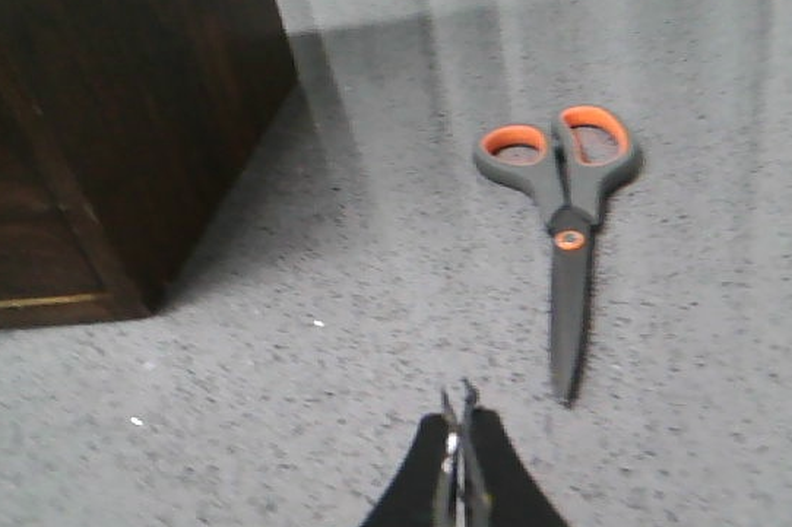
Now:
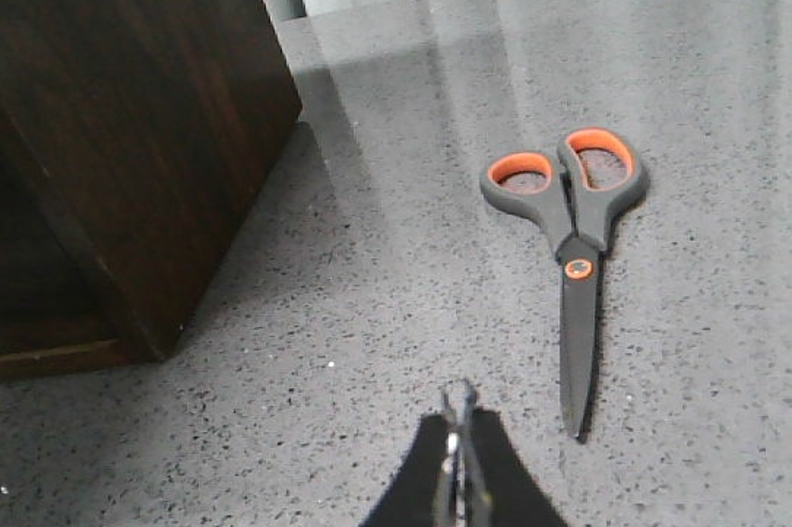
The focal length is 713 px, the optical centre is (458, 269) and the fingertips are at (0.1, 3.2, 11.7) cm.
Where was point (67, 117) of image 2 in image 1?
[62, 56]
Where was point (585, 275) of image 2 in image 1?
[576, 247]
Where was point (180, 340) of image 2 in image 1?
[165, 295]
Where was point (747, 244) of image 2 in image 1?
[736, 224]
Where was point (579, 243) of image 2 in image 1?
[571, 215]
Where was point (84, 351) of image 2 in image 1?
[66, 301]
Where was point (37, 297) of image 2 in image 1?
[20, 242]
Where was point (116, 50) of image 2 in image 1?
out of view
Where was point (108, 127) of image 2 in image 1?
[102, 71]
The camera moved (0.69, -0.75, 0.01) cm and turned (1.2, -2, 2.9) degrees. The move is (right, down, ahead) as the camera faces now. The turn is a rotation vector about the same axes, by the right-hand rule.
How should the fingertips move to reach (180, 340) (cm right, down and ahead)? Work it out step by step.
In image 1: (165, 295)
Lens distortion: small
With the camera's turn undone = (165, 295) rotated by (-1.2, 2, -2.9) degrees = (195, 323)
Parallax in y = 323 - 340 = -17 px
Pixels from centre = 323 - 269 = 54 px
Depth = (focal length * move down - pixels from centre * move ahead) / parallax = (713 * (-0.75) - 54 * 0.01) / (-17) = (-534.75 - 0.54) / (-17) = -535.29 / (-17) = 31.5 cm
Right of the camera = (x - centre x) * depth / focal length = (180 - 458) * 31.5 / 713 = -12.3 cm
Down from the camera = (y - centre y) * depth / focal length = (340 - 269) * 31.5 / 713 = 3.1 cm
From the fingertips = (right, down, depth) - fingertips = (-12.3, 3.1, 31.5) - (0.1, 3.2, 11.7) = (-12.4, -0.1, 19.8) cm
Between the fingers? no
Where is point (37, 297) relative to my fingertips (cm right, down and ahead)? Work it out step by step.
In image 1: (20, 242)
Lens distortion: small, but there's too little parallax to triangulate reliably
Estimated depth ~ 28.1 cm
Right of the camera ~ -16.4 cm
Down from the camera ~ 1.1 cm
From the fingertips = (right, down, depth) - fingertips = (-16.4, 1.1, 28.1) - (0.1, 3.2, 11.7) = (-16.5, -2.1, 16.4) cm
Between the fingers? no
